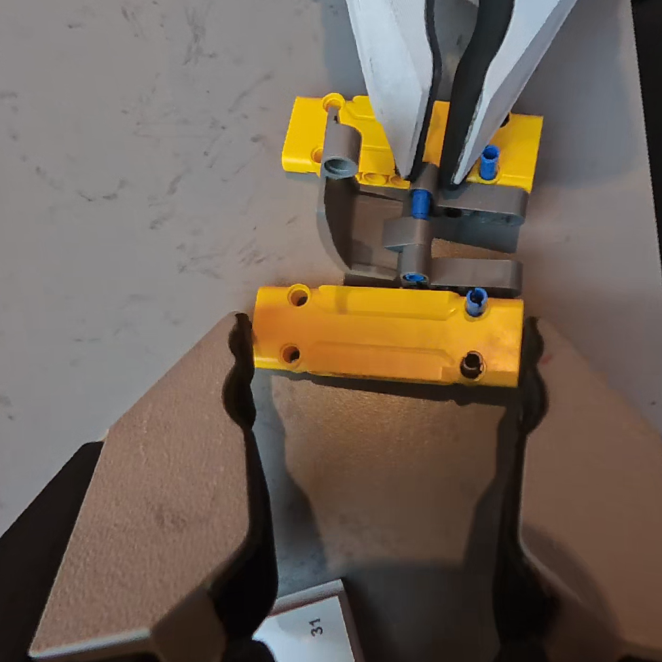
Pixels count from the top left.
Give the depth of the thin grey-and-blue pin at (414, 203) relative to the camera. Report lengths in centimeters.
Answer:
14.0 centimeters
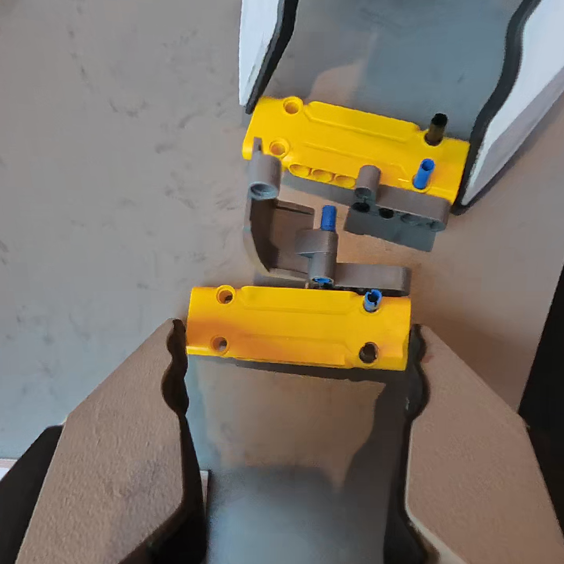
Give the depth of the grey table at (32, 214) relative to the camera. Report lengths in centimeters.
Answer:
16.7 centimeters
